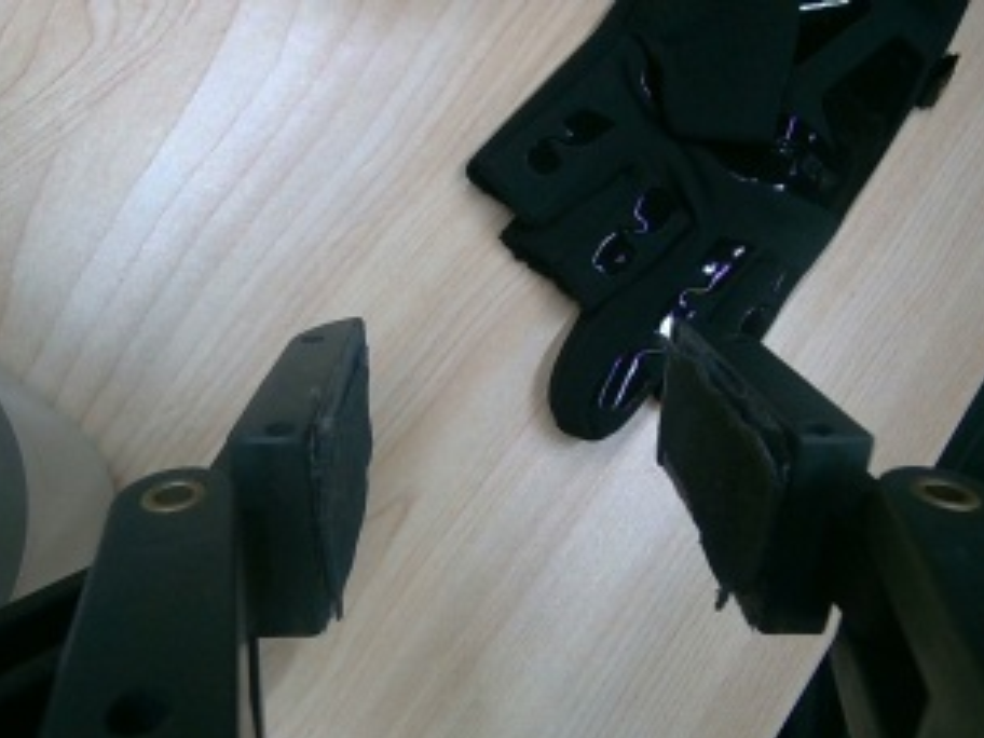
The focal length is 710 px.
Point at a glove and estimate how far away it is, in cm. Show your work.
Position in the image: (681, 163)
Endpoints: (584, 48), (811, 260)
Size in the image = √((811 − 584)² + (260 − 48)²) = 311 px
Actual size ≈ 9.3 cm
Depth = focal length × actual size ÷ size in the image = 710 × 9.3 ÷ 311 = 21.2 cm
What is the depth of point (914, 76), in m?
0.224
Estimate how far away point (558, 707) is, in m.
0.191
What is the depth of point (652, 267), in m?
0.197
